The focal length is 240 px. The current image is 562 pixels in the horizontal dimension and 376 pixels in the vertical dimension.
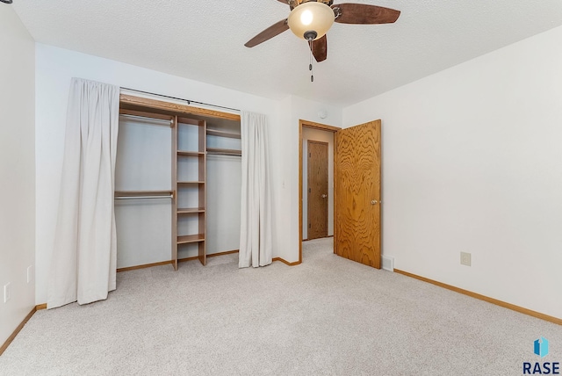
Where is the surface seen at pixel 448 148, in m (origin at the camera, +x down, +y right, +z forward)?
(-0.44, 1.85, 2.61)

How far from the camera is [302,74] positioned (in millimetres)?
2729

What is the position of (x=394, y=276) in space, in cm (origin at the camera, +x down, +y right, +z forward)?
(111, 143, 296)

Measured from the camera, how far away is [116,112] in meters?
2.41

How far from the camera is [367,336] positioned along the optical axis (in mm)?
1750

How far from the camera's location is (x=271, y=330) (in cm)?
183

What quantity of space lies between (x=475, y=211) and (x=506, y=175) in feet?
1.40

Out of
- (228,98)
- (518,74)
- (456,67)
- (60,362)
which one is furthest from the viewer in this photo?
(228,98)

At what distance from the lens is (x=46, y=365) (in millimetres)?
1454

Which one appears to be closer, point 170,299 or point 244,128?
point 170,299

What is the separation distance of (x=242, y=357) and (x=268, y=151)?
2518 mm

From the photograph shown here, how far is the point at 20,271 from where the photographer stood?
1871mm

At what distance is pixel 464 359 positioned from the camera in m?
1.51

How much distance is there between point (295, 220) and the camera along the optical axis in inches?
135

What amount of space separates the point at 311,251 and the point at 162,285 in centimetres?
231

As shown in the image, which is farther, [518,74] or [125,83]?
[125,83]

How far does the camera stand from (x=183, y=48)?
2.26 meters

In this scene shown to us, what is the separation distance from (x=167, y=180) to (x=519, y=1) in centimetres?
382

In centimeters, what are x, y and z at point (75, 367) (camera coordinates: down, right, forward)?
(110, -125, 144)

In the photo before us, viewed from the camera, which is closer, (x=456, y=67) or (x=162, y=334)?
(x=162, y=334)

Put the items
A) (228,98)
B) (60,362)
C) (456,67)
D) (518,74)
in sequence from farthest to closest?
(228,98)
(456,67)
(518,74)
(60,362)

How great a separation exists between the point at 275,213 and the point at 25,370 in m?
2.69

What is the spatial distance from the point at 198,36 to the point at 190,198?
7.00ft
